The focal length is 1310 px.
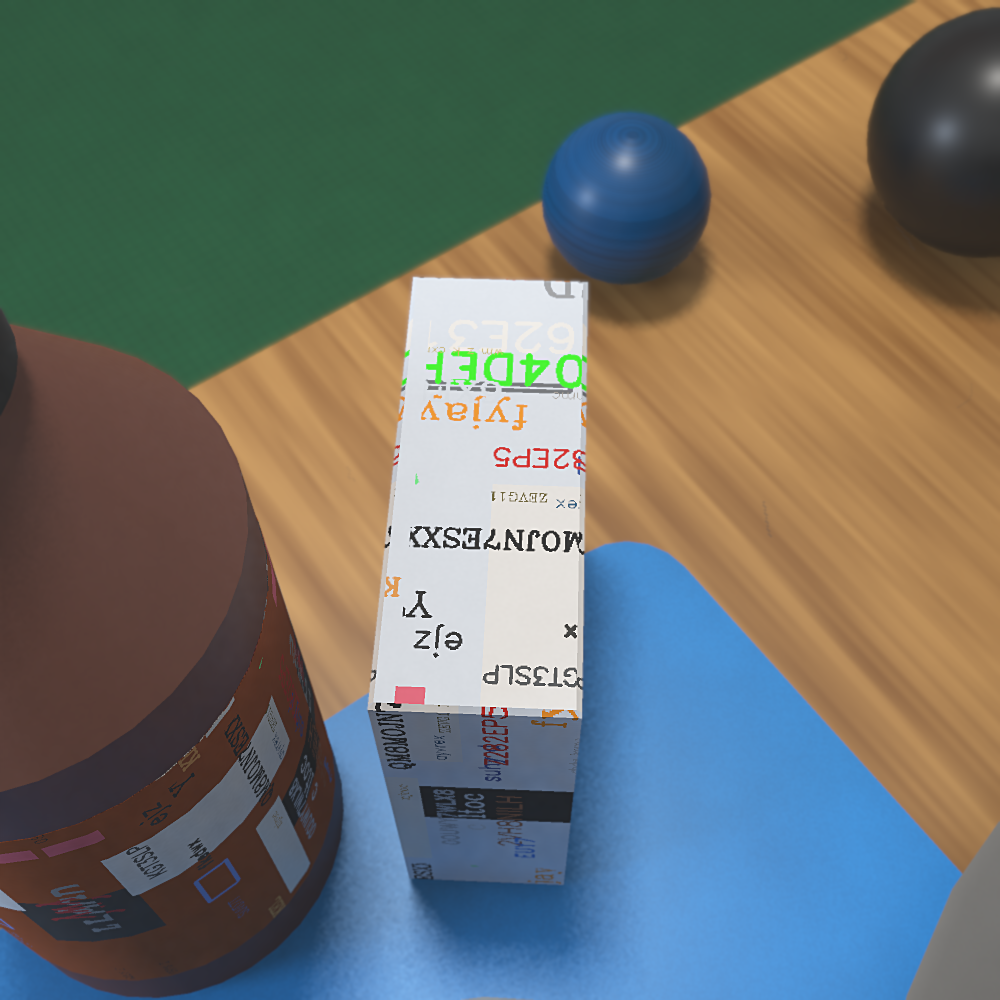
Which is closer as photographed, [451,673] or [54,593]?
[54,593]

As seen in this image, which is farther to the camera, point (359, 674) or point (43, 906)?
point (359, 674)

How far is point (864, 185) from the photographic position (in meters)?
0.34

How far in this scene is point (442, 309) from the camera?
8.35 inches

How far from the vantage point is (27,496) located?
137 mm

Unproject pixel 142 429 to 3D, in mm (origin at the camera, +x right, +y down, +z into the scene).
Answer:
(-42, -8, 154)

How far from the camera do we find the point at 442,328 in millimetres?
210

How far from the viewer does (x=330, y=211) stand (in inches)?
58.22

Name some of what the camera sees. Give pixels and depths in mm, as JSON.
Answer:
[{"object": "box", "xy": [485, 581], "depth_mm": 186}]

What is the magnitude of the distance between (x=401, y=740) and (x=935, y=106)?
7.59 inches

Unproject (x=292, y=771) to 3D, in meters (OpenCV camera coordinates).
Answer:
(-0.032, 0.042, 0.202)

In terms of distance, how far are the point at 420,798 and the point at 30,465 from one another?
0.09m

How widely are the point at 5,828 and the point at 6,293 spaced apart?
4.520 ft

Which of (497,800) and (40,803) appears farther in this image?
(497,800)

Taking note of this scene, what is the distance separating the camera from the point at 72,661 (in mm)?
143

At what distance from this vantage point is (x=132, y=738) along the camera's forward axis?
15.1cm

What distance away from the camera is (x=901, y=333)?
31.4 cm

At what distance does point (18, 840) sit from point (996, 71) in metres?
0.25
